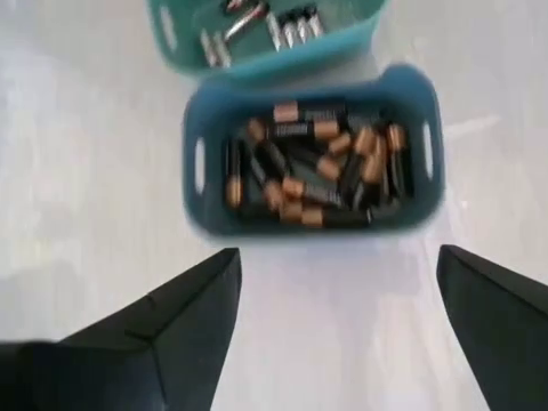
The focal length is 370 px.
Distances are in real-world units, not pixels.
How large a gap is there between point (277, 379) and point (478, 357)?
21.4 centimetres

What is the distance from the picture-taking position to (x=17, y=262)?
1.053 ft

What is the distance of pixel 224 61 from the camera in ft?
0.960

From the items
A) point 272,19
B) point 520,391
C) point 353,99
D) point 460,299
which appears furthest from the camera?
point 272,19

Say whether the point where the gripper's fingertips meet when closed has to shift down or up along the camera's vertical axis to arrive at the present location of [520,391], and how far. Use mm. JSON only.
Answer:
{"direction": "down", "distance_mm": 18}

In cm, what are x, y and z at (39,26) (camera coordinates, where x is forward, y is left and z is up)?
(34.3, 20.6, 15.8)

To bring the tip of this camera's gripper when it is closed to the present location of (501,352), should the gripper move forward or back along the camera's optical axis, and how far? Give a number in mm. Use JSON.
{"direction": "back", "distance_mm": 34}

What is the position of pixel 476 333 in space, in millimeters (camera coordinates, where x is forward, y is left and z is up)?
(83, -48, -30)

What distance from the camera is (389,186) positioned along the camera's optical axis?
250mm

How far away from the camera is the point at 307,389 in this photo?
10.47 inches

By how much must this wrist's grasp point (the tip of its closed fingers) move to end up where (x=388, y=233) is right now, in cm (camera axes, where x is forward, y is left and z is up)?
(10.2, -4.7, 0.2)

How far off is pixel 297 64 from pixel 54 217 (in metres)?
0.233

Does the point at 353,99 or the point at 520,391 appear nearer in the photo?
the point at 520,391

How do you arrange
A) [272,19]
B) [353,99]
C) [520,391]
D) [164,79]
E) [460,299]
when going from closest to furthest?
[520,391] → [460,299] → [353,99] → [272,19] → [164,79]

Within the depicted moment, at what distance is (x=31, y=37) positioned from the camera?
13.50 inches

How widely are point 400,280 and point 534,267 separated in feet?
0.307

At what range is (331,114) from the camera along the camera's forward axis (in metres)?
0.258

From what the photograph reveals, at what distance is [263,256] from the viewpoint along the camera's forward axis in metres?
0.283

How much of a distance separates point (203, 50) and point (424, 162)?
19.0cm

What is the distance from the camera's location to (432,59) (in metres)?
0.273

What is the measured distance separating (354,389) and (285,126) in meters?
0.194

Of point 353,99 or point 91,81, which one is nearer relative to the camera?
point 353,99

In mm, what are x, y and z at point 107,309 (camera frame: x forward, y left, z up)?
(302, 130, -82)

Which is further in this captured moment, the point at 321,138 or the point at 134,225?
the point at 134,225

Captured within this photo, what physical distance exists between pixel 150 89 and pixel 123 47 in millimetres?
47

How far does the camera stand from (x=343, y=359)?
0.863 feet

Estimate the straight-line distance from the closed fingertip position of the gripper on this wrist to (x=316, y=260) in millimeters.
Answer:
168
